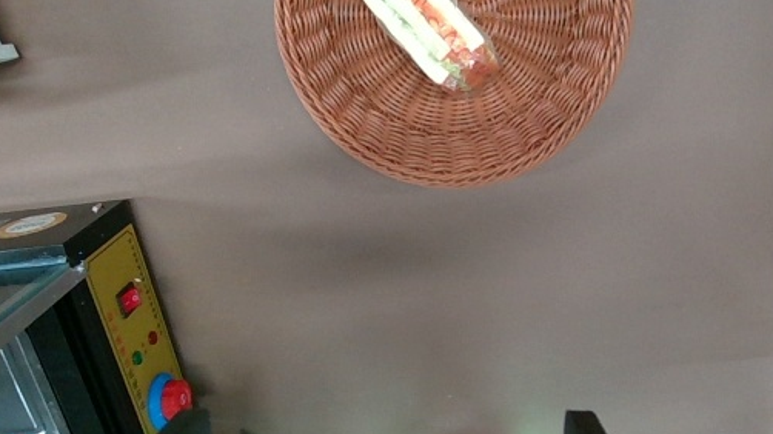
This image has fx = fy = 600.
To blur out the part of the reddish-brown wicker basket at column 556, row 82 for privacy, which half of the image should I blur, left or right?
right
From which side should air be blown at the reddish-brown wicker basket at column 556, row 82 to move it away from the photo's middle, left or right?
left
